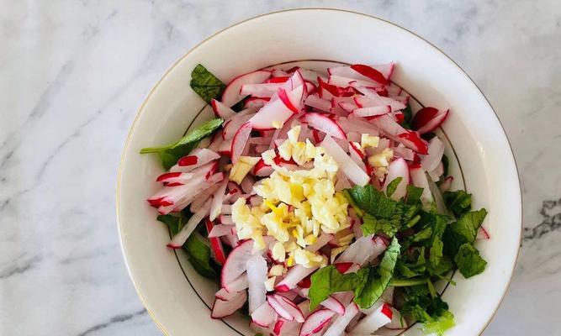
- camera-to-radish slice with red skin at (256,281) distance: 46.2 cm.
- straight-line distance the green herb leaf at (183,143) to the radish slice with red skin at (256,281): 7.6 cm.
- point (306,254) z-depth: 44.4 cm.
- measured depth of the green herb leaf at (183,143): 46.6 cm.
